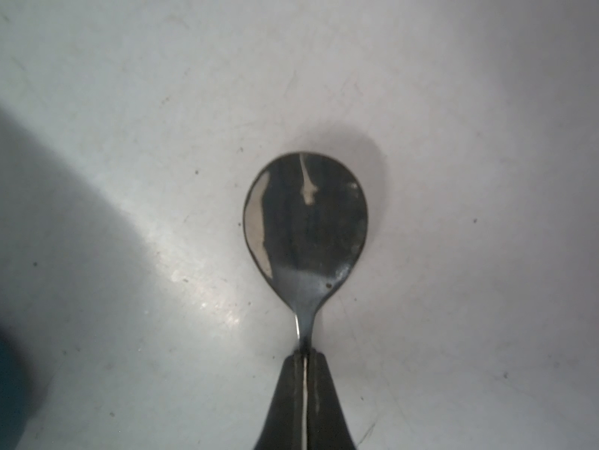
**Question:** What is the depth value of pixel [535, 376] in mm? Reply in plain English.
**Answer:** Pixel [535, 376] appears at a camera distance of 93 mm.

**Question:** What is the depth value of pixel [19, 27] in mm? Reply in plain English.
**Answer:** Pixel [19, 27] appears at a camera distance of 69 mm.

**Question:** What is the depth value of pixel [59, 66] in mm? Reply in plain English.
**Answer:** Pixel [59, 66] appears at a camera distance of 71 mm.

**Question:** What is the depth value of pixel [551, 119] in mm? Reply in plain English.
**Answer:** Pixel [551, 119] appears at a camera distance of 71 mm.

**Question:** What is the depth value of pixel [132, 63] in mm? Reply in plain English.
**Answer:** Pixel [132, 63] appears at a camera distance of 71 mm.

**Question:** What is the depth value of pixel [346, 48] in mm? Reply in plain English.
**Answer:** Pixel [346, 48] appears at a camera distance of 68 mm.

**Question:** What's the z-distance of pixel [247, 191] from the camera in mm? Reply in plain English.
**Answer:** The distance between the lens and pixel [247, 191] is 79 mm.

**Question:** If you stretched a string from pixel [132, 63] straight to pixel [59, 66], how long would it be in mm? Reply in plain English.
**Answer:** The Euclidean distance from pixel [132, 63] to pixel [59, 66] measures 21 mm.

